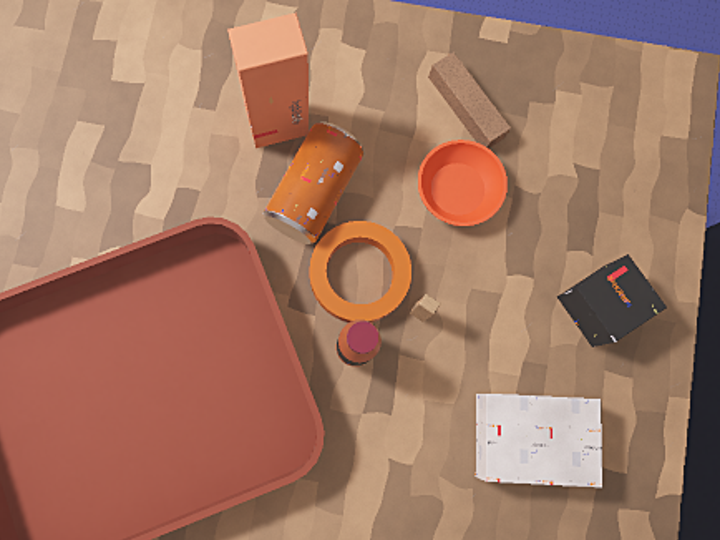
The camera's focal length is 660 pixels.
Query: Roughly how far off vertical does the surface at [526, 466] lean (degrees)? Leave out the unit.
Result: 90
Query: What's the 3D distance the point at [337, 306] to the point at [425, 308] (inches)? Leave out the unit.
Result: 3.9
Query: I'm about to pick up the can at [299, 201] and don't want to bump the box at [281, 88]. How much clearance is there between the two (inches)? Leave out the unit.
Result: 0.3
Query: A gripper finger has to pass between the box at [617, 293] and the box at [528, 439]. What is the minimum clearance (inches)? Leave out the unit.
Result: 2.3
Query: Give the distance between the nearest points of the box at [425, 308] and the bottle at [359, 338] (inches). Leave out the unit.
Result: 2.0
